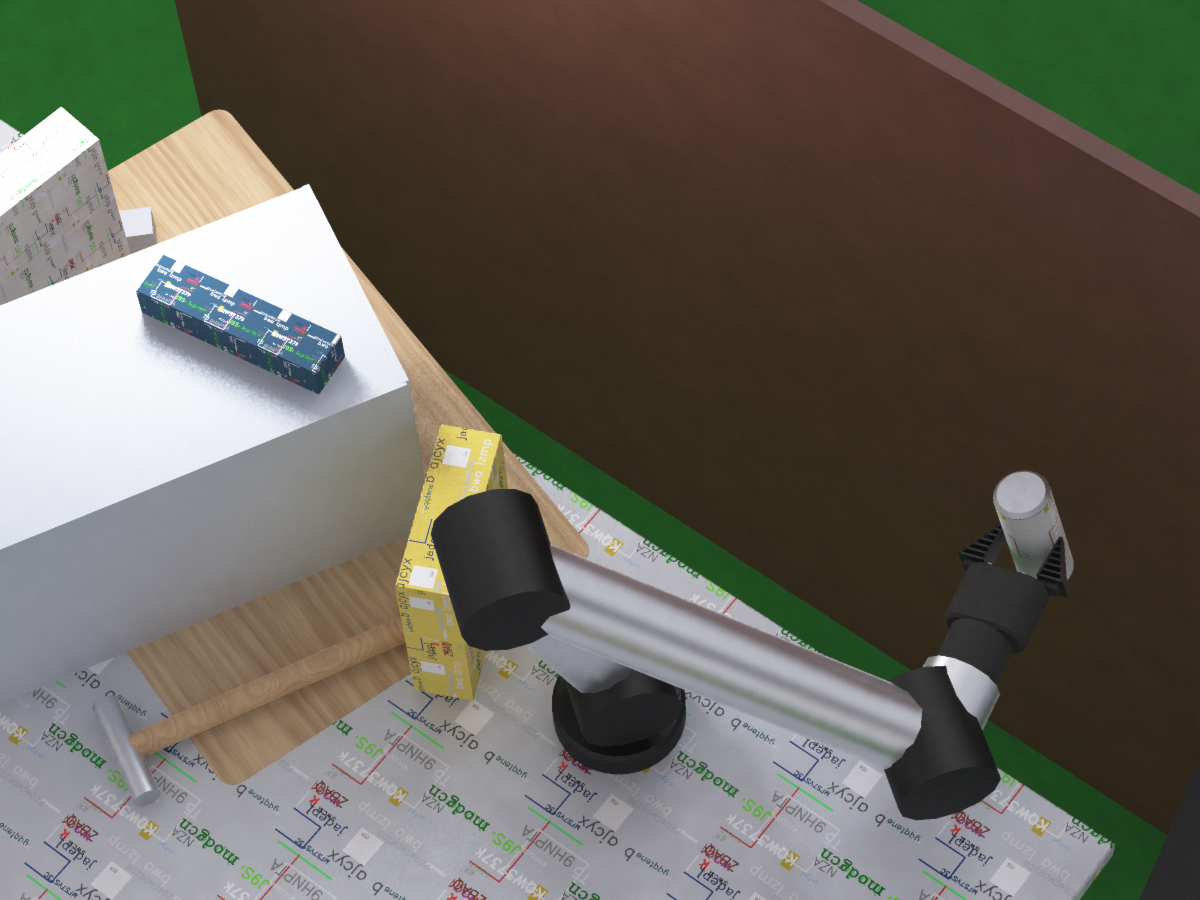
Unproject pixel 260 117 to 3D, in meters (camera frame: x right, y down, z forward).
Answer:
(-0.409, -0.400, 4.082)

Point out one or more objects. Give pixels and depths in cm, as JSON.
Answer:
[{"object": "cube", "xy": [139, 228], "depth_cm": 348.6}, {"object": "can", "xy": [1029, 520], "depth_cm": 308.1}]

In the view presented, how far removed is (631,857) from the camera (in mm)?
3146

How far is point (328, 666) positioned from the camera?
3.233 metres

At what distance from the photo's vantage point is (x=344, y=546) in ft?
10.801

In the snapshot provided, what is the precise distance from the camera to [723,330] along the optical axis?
370.7 cm

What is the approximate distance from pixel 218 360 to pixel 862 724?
68.2 centimetres

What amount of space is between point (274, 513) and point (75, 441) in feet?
0.687

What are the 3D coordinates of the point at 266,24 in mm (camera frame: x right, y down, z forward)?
(-382, -487, 3883)

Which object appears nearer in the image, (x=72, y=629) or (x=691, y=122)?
(x=72, y=629)

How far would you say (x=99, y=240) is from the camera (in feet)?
11.058

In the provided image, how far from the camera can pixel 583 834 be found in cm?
315.9

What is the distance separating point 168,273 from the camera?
10.278ft

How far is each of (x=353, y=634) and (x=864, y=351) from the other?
2.103ft

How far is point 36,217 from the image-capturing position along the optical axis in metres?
3.264

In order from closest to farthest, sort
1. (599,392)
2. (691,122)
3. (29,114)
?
(691,122) < (599,392) < (29,114)

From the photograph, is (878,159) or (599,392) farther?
(599,392)

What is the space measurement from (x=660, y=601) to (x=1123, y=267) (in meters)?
0.545
